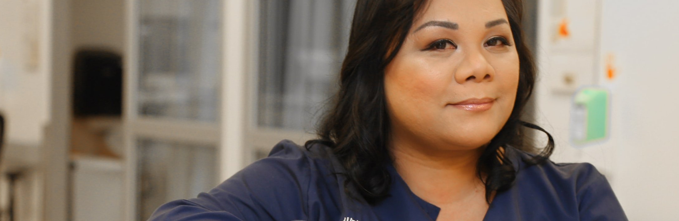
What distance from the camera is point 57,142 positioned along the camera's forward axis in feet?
16.0

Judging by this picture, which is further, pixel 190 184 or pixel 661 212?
pixel 190 184

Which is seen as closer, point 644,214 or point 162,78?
point 644,214

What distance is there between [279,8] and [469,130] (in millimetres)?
2857

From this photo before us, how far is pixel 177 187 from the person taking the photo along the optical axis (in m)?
4.40

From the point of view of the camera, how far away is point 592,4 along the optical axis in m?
2.62

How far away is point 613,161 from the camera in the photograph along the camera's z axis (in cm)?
260

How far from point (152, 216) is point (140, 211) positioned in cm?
352

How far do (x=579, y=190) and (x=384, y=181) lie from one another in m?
0.31

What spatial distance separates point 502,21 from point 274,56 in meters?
2.83

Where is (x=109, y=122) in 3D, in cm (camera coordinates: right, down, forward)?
(-139, 7, 463)

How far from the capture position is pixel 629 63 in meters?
2.55

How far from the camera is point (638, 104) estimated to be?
8.32 feet

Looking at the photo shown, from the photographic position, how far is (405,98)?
3.77 feet

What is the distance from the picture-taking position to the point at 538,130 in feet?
4.52

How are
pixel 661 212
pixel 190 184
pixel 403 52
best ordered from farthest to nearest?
1. pixel 190 184
2. pixel 661 212
3. pixel 403 52

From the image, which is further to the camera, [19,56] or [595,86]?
[19,56]

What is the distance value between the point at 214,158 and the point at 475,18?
321 centimetres

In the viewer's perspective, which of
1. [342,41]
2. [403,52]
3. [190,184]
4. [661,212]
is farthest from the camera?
[190,184]

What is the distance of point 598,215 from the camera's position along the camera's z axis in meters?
1.13

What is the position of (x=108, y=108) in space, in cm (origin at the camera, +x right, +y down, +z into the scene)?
(-139, -1, 463)

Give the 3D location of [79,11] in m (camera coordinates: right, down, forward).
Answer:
(-1.58, -0.60, 4.71)

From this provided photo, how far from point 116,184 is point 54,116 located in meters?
0.62
